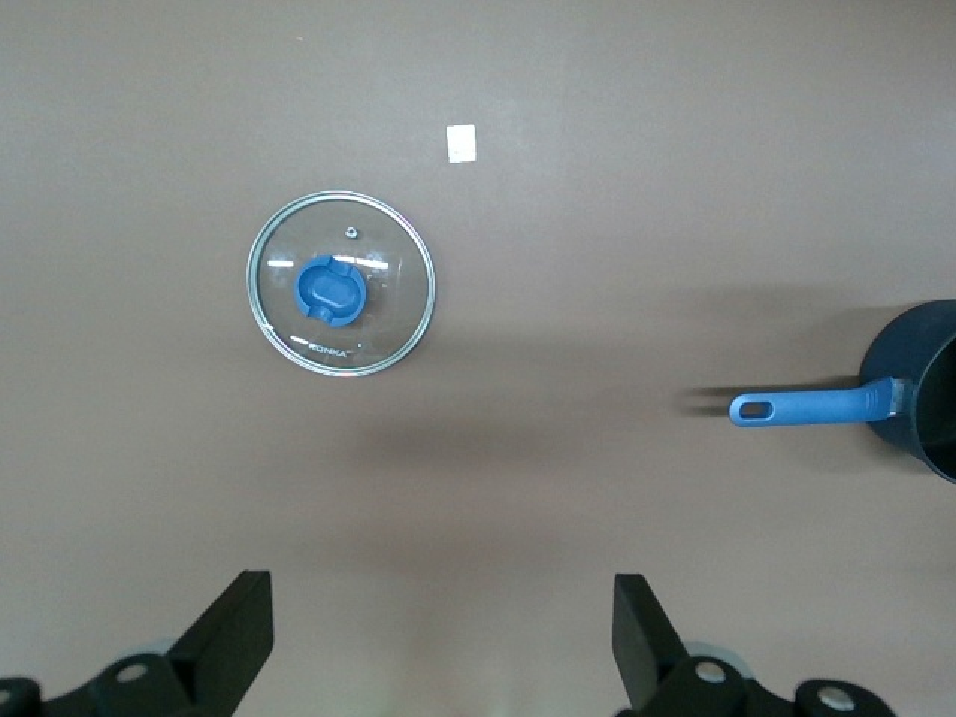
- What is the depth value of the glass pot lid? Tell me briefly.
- The glass pot lid has a depth from the camera of 0.492 m.
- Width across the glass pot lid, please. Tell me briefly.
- The real width of the glass pot lid is roughly 0.168 m.
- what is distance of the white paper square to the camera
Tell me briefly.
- The white paper square appears at a camera distance of 0.510 m.
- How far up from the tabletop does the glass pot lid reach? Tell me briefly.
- The glass pot lid rises 0.053 m from the tabletop.
